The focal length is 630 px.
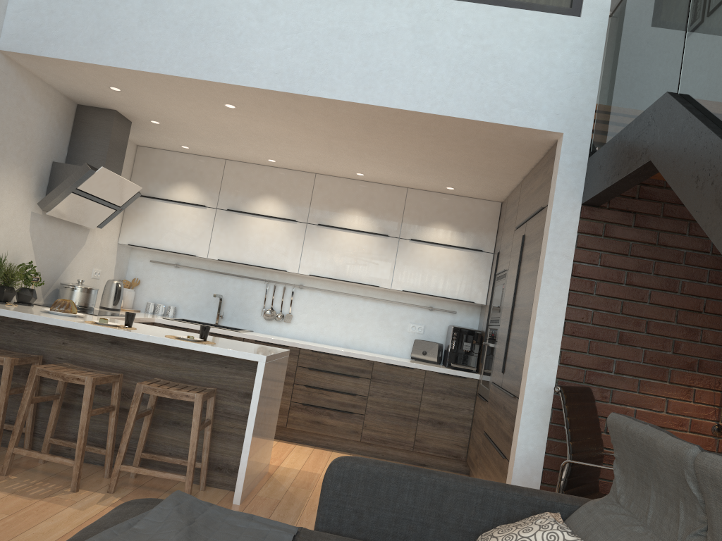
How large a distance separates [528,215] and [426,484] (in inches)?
99.4

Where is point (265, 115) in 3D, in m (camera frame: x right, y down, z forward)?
(-0.65, -1.05, 4.26)

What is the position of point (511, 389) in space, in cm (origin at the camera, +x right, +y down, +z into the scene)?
(93, 74, 387)

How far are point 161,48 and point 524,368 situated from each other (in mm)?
2876

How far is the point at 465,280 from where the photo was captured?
5.63 meters

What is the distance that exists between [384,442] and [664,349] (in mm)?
2560

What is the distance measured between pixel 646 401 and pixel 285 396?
296cm

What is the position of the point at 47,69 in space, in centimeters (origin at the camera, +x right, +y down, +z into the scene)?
(-203, -131, 406)

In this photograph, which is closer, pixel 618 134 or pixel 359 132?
pixel 618 134

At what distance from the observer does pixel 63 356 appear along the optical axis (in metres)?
3.88

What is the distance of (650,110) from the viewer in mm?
2694

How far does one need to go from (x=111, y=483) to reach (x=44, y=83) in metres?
2.78

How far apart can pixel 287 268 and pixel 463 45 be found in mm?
2748

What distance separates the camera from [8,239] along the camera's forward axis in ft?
13.9

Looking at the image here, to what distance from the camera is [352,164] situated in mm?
5214

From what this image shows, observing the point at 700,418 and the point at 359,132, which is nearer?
the point at 700,418

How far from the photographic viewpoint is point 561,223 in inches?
140

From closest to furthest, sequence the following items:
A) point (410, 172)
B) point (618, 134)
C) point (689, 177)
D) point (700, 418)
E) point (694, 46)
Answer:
point (689, 177) < point (694, 46) < point (618, 134) < point (700, 418) < point (410, 172)

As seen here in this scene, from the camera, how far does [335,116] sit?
4014 millimetres

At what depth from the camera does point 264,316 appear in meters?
5.98

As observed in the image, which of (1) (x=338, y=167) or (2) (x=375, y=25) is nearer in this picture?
(2) (x=375, y=25)

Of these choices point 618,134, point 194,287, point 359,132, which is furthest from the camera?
point 194,287

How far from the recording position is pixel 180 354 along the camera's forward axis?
3.84 m
